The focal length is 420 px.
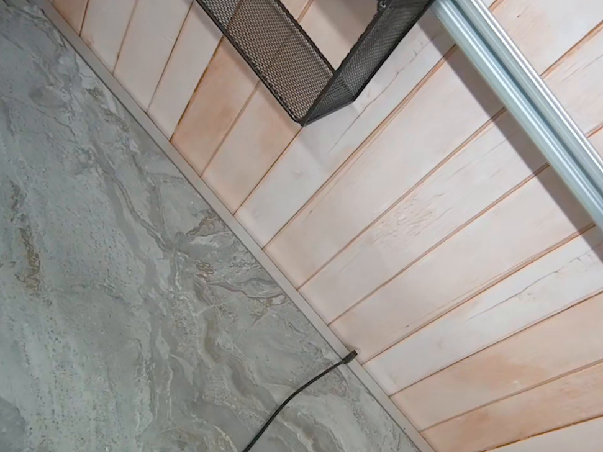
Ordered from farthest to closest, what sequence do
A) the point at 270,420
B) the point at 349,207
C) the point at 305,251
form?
the point at 305,251
the point at 349,207
the point at 270,420

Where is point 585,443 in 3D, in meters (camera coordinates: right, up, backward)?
(0.365, -0.263, -0.490)

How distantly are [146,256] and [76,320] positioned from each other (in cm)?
10.2

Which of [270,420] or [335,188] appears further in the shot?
[335,188]

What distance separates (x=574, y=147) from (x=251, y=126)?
0.37 m

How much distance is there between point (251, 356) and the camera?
0.50 meters

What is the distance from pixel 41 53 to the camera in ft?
1.88

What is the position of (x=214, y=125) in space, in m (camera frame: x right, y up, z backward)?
(-0.116, 0.125, -0.592)

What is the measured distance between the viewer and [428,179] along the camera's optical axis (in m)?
0.47

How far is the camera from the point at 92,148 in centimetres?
53.9

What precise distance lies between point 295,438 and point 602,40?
0.48 m

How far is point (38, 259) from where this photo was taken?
436mm

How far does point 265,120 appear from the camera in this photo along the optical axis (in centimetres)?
55.1

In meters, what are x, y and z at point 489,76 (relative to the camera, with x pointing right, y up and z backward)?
(0.163, 0.120, -0.362)

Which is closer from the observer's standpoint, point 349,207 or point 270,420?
point 270,420

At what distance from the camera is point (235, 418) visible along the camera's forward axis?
1.484ft

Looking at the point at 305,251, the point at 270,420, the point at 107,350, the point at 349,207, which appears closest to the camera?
the point at 107,350

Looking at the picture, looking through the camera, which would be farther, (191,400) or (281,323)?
(281,323)

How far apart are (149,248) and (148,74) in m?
0.24

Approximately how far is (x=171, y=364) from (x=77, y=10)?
487 mm

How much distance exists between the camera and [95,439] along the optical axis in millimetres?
376

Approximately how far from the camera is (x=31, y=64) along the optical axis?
555 millimetres

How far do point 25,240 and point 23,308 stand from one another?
0.228ft
